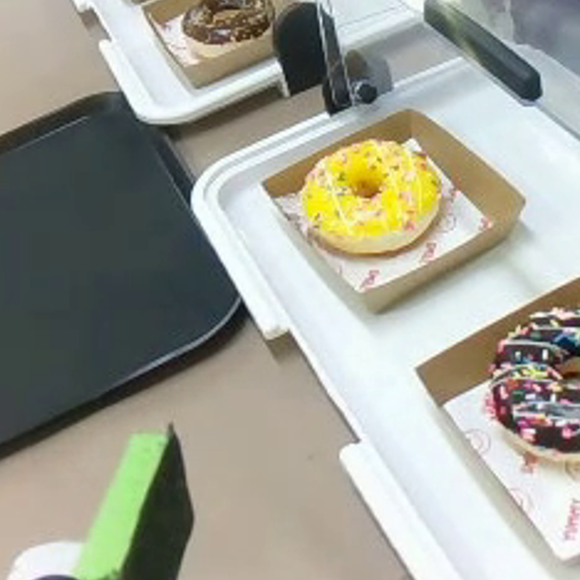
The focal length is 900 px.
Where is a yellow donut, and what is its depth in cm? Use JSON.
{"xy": [373, 194], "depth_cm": 61.0}
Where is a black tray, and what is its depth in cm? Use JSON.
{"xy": [53, 268], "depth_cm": 63.5}
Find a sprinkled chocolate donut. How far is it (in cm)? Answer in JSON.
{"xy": [576, 375], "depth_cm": 45.4}
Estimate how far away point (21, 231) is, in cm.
67.5
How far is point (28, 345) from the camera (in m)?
0.579
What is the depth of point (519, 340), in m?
0.474
